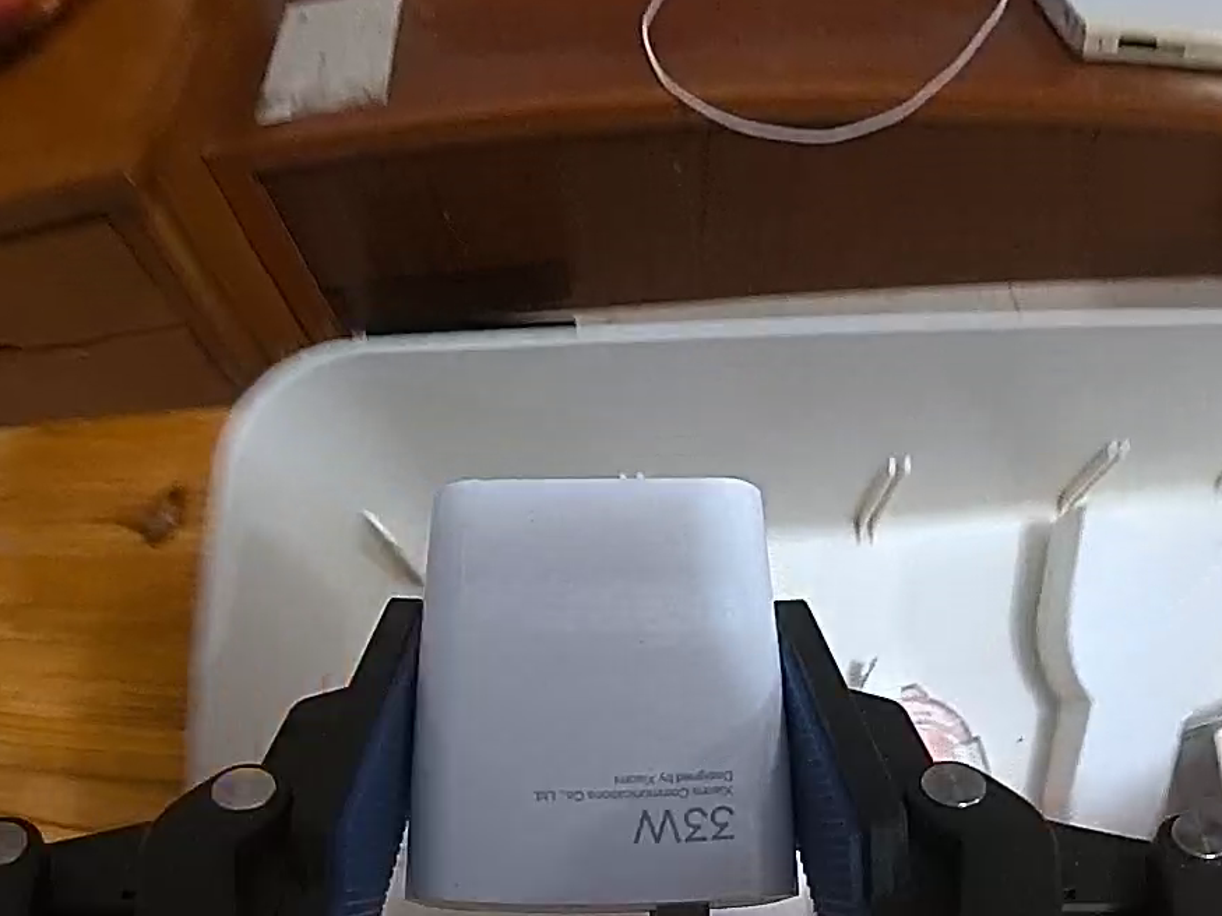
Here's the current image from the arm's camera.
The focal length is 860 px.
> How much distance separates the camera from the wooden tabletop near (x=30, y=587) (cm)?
20.9 cm
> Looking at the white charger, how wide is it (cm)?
4.3 cm
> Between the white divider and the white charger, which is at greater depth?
The white divider
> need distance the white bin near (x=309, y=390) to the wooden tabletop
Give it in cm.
14.9 cm
